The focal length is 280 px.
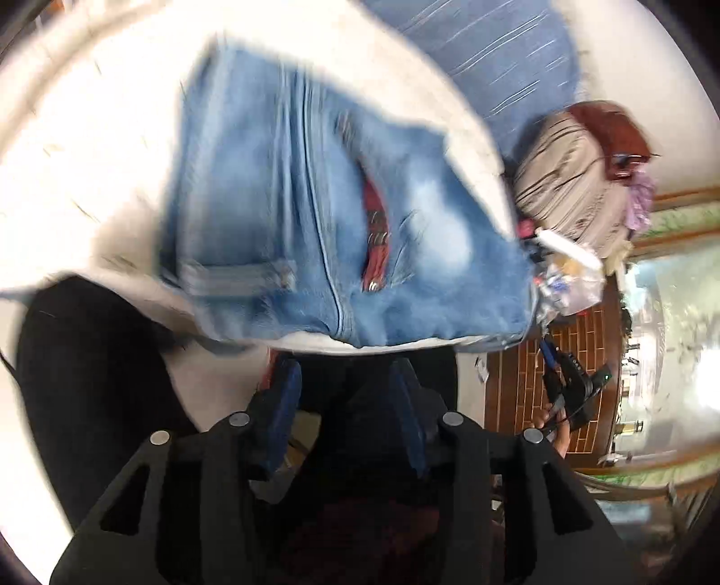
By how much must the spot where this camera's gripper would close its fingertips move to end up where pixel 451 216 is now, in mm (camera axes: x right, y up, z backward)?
(133, 138, -204)

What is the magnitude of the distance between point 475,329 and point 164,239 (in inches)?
14.94

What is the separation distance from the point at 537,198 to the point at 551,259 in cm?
20.3

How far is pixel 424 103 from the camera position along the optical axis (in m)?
0.36

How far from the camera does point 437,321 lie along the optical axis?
295mm

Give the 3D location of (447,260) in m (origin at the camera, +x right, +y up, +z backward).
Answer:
(0.120, 0.042, -0.322)

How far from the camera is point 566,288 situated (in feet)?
2.19

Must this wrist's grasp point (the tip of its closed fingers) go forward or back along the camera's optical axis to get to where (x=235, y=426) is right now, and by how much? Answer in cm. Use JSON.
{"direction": "back", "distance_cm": 5.4}

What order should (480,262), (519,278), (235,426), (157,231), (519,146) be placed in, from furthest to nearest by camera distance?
1. (519,146)
2. (519,278)
3. (480,262)
4. (157,231)
5. (235,426)

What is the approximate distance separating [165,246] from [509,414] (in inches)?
69.42

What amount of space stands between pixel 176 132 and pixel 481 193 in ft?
1.56

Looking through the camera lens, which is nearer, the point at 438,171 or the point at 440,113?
the point at 438,171

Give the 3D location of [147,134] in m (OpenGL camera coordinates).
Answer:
(-0.122, 0.097, -0.113)

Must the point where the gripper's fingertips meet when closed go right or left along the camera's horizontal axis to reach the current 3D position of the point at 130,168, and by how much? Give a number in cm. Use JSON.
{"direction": "left", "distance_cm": 12.3}

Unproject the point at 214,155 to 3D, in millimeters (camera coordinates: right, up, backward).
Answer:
(-80, 83, -135)

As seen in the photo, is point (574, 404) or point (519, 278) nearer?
point (574, 404)

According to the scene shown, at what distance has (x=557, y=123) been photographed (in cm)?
46.9

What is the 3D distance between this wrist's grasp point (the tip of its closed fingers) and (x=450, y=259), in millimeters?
247

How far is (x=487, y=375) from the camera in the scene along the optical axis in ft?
4.98

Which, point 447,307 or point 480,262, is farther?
point 480,262

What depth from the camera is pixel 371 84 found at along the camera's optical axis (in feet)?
0.91

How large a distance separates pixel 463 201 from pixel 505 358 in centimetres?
140.5

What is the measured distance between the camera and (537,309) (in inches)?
30.75

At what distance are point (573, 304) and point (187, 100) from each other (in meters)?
1.03

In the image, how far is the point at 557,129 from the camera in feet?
1.56

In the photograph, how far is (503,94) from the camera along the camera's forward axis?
47.2cm

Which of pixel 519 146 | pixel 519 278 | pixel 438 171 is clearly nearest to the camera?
pixel 438 171
